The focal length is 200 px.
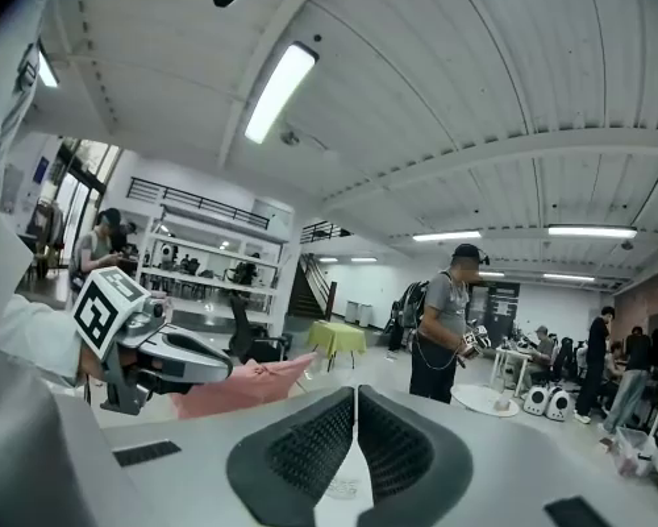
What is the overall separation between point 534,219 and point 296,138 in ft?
12.150

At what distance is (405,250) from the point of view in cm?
525.6

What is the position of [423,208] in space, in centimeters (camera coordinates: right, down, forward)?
(169.5, -104.2, 337.4)

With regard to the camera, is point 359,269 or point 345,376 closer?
point 345,376

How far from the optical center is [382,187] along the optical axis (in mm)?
2753

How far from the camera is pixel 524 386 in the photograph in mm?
2165

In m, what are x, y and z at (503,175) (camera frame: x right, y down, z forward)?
(2.110, -1.179, 1.857)

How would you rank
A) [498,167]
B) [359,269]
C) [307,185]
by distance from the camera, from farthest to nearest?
[359,269] → [307,185] → [498,167]

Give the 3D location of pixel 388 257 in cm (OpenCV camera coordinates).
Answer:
(176.4, -19.5, 571.6)

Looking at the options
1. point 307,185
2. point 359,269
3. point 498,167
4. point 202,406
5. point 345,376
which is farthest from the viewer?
point 359,269

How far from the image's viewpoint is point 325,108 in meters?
1.893

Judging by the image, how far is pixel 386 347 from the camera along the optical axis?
5069 millimetres

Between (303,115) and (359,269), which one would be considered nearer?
(303,115)

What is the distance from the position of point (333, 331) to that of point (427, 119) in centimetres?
298.0

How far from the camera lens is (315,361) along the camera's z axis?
331.8 centimetres

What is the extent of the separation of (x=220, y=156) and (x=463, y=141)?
10.640 ft

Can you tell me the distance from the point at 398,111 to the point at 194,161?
325.6 centimetres

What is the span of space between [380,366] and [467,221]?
3332 mm

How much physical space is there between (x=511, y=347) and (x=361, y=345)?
3037 millimetres

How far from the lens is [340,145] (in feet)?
7.976

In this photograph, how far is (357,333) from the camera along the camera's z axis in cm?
317.0

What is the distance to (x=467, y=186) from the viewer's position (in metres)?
2.349

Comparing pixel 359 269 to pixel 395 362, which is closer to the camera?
pixel 395 362
